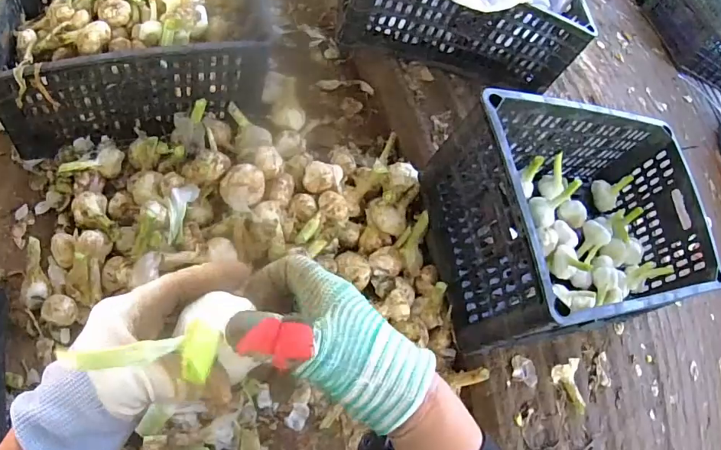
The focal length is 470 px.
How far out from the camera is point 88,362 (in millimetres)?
175

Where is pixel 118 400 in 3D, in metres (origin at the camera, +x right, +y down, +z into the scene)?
(-0.122, 0.088, 0.204)

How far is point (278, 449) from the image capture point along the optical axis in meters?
0.61

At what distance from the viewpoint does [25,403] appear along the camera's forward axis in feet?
0.63

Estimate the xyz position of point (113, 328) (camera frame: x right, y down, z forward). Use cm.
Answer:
(-13.5, 5.4, 22.9)

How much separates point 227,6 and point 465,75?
45.8 cm

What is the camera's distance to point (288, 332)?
0.771ft

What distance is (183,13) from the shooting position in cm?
58.6

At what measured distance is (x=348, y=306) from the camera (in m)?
0.26

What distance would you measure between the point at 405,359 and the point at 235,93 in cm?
57.6

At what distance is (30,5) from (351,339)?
832mm

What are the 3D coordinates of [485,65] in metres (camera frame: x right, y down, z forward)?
(0.256, -0.320, 0.882)

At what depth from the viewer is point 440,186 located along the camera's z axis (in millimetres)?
699

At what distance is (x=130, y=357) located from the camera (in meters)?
0.18

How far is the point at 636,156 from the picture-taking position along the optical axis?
77.7 centimetres
